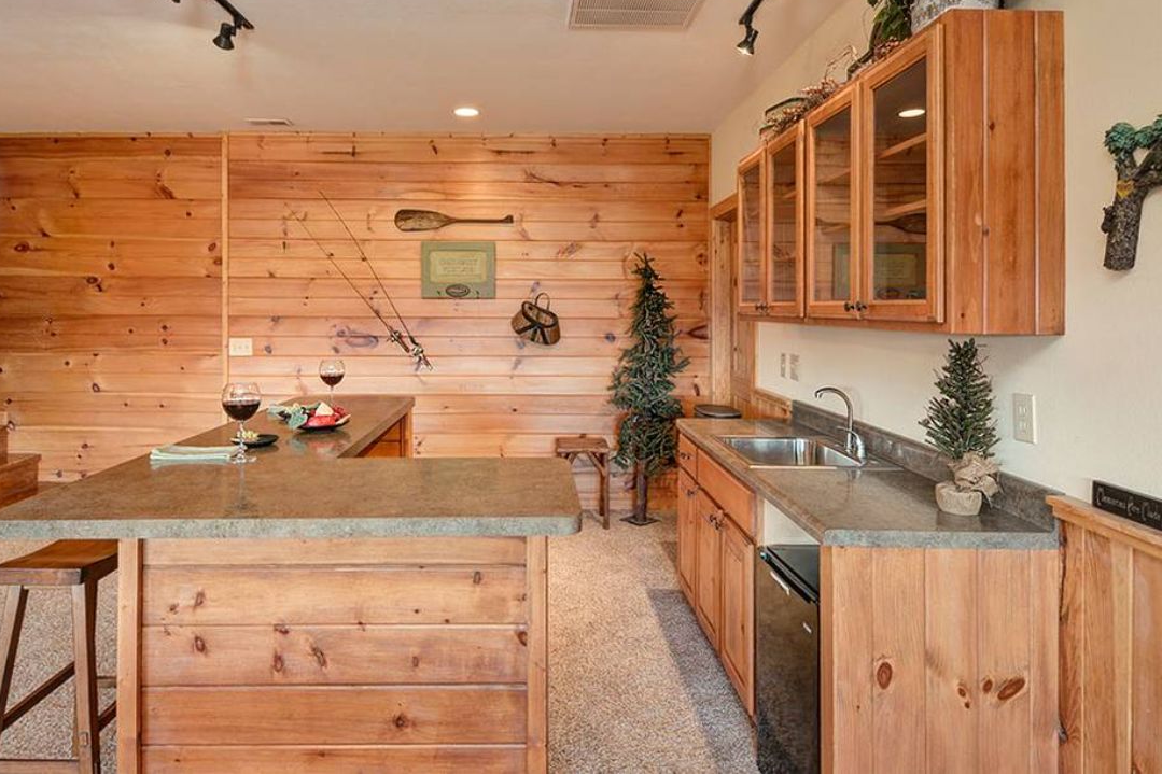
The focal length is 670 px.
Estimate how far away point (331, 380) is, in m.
2.979
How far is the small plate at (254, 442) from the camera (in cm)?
235.5
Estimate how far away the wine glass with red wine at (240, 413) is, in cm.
209.4
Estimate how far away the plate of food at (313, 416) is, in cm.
266.2
